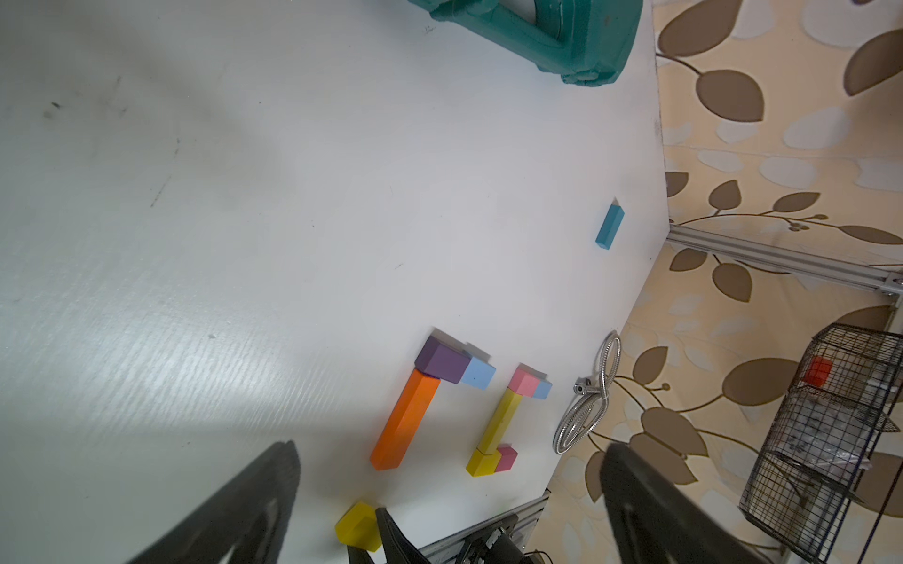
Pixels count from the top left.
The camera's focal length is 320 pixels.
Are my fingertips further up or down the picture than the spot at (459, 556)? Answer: Up.
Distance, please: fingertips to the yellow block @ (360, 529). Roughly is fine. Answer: 268 millimeters.
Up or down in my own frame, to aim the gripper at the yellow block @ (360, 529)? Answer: Down.
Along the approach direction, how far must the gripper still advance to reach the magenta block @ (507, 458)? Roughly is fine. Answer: 255 millimeters.
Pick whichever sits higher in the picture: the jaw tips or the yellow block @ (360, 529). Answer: The jaw tips.
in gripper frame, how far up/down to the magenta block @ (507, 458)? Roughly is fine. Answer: 359 millimeters down.
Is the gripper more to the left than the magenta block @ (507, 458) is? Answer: Yes.
